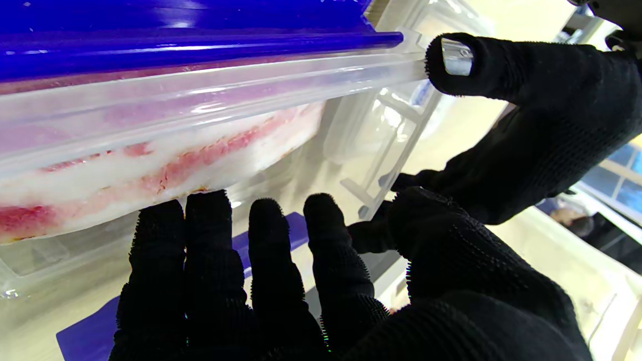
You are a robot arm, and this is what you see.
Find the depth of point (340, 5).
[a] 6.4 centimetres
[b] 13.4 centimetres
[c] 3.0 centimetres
b
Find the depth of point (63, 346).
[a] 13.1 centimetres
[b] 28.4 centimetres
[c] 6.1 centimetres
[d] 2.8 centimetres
a
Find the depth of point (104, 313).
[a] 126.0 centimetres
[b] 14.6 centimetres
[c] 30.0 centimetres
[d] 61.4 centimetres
b
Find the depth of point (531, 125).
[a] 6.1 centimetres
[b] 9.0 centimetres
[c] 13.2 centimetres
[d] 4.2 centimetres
c
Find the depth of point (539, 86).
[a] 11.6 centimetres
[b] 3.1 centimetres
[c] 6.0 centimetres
a
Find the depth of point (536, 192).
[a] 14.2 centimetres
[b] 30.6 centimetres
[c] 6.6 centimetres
a
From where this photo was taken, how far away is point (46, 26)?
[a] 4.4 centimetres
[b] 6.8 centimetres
b
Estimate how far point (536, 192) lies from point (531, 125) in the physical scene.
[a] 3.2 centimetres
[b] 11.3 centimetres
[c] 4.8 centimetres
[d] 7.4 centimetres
a
